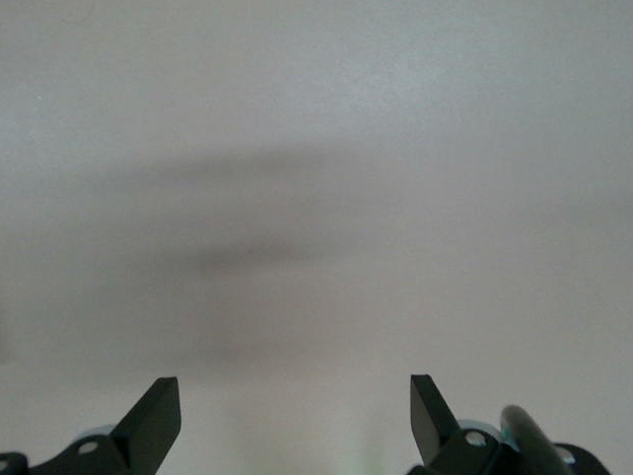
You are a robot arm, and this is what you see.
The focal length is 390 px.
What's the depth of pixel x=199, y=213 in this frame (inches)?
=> 19.2 inches.
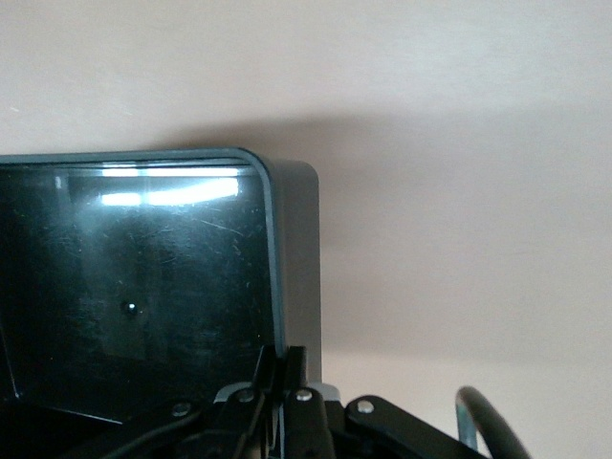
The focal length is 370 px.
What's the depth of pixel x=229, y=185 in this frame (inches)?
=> 9.0 inches.
